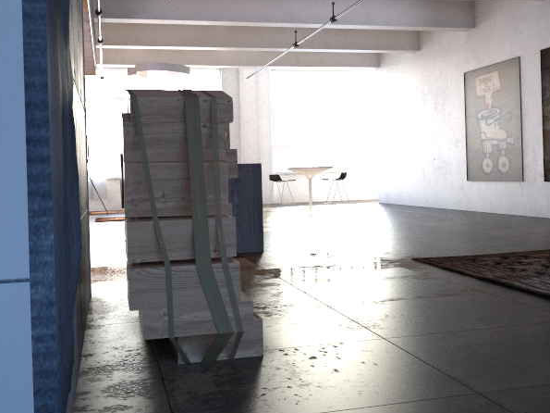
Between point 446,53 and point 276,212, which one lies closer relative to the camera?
point 446,53

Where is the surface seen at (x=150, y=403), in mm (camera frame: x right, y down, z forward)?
(-459, 734, 3185)

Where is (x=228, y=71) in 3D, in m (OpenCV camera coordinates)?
(-1.26, -3.70, 22.67)

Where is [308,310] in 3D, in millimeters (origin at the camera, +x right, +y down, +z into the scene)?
(208, 636, 5061)

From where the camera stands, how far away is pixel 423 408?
2.88m

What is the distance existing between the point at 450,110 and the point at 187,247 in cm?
1343

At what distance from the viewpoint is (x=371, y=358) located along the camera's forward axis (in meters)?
3.69

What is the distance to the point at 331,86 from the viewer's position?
77.2ft

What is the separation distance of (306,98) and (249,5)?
9314mm

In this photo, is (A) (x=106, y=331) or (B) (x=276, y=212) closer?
(A) (x=106, y=331)

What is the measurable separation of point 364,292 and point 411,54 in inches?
532

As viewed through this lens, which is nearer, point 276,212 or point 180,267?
point 180,267

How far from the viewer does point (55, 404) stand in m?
1.82

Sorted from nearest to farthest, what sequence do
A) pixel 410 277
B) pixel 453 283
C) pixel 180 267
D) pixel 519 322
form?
pixel 180 267 < pixel 519 322 < pixel 453 283 < pixel 410 277

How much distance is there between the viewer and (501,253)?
7.73 meters

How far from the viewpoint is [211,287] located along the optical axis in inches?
141

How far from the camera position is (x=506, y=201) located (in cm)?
1410

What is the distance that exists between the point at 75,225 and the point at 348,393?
1300 mm

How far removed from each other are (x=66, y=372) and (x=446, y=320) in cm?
296

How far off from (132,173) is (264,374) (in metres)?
1.08

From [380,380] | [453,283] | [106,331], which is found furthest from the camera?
[453,283]

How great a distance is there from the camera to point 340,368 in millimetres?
3553

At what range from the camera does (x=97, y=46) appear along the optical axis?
1673 cm
